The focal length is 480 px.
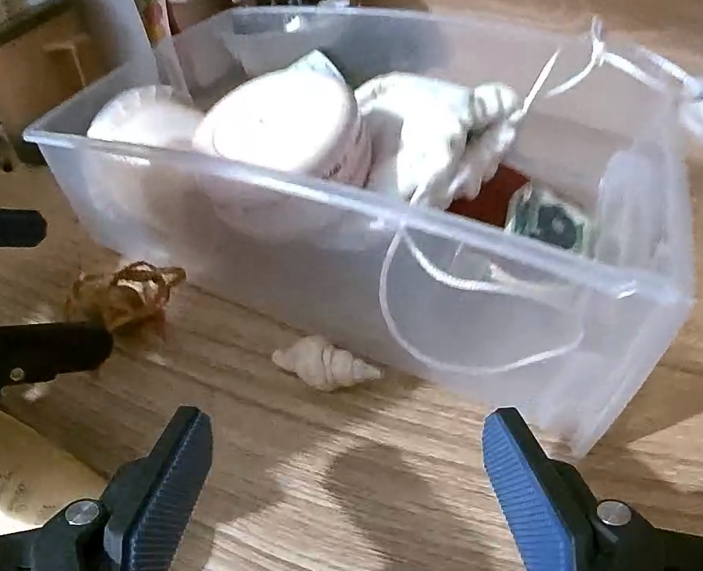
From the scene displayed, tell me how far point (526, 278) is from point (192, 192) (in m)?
0.102

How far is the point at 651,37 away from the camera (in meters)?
0.267

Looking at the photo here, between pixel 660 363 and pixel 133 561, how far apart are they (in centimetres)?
17.9

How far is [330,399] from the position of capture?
16.0 cm

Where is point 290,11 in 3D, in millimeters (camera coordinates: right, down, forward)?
(-35, -160, 247)

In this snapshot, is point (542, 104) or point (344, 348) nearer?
point (344, 348)

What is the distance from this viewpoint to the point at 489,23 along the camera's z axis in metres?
0.202

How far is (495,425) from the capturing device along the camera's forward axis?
0.109 metres

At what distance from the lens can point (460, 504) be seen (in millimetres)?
130

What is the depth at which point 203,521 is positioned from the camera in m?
0.132

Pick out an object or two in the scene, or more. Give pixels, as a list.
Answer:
- clear box (508, 277)

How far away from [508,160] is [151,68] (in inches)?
7.82

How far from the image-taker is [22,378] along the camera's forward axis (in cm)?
12.0

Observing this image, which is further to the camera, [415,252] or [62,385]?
[62,385]

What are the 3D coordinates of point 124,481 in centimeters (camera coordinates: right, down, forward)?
(-4.3, 3.7, 7.8)

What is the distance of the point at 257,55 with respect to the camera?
289mm

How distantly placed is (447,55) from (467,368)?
0.165 meters

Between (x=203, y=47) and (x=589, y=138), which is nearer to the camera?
(x=589, y=138)
